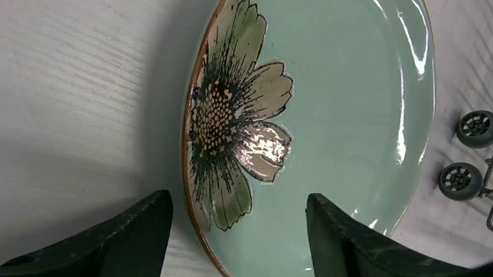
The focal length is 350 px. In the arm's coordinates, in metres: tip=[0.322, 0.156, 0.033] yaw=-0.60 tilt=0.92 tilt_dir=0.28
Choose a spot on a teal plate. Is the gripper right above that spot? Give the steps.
Teal plate: at (310, 100)
Where the gripper would land: (224, 194)
Gap right in the picture ≈ 0.066 m
Gap up in the picture ≈ 0.040 m
Picture right, in the arm's axes = (cos(yaw), sin(yaw)) = (cos(-0.60), sin(-0.60)) = (0.825, -0.565)
Picture up, in the arm's axes = (-sin(yaw), cos(yaw)) = (0.565, 0.825)
Move = gap right · picture right + gap up · picture up = 0.066 · (0.825, -0.565) + 0.040 · (0.565, 0.825) = (0.077, -0.004) m
Goal = tip + move = (0.322, 0.156) + (0.077, -0.004) = (0.399, 0.152) m
Distance to move = √(0.077² + (-0.004)²) = 0.077 m
Lined up (within 0.02 m)? 0.077 ≥ 0.02, so no
